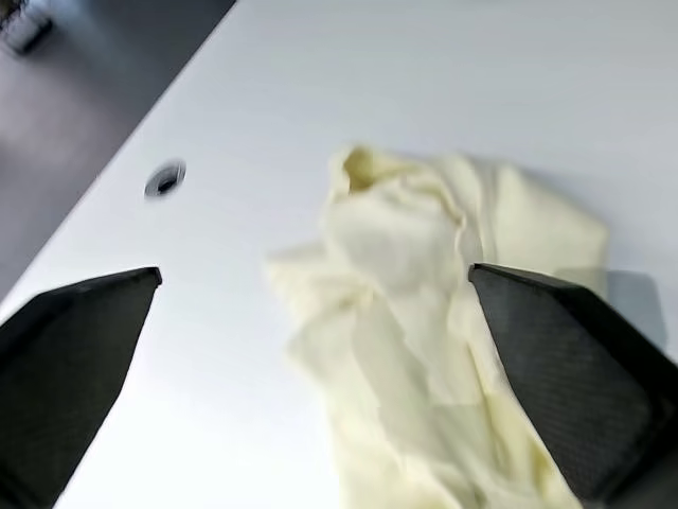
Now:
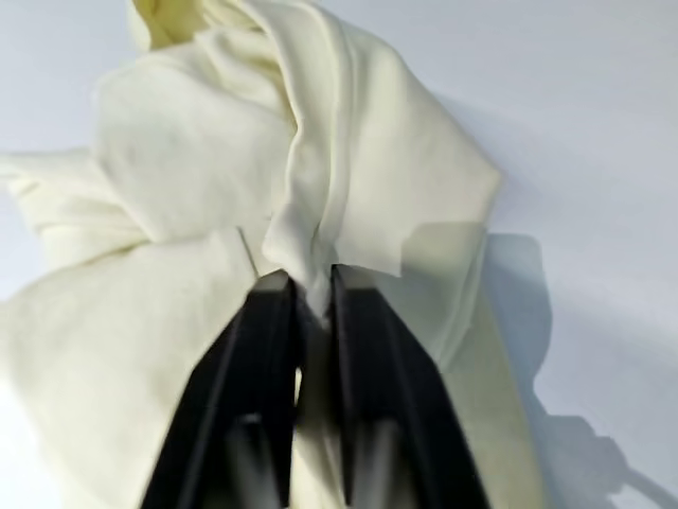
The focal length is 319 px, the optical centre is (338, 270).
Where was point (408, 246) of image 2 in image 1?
hidden
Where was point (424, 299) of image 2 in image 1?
hidden
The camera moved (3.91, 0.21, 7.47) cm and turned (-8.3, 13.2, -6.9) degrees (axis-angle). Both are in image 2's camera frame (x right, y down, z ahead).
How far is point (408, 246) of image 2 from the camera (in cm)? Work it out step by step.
Same point in image 1: hidden, so can't triangulate
Depth by eye ≈ 11.0 cm
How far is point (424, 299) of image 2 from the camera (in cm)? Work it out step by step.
Same point in image 1: hidden, so can't triangulate
Depth by eye ≈ 11.0 cm
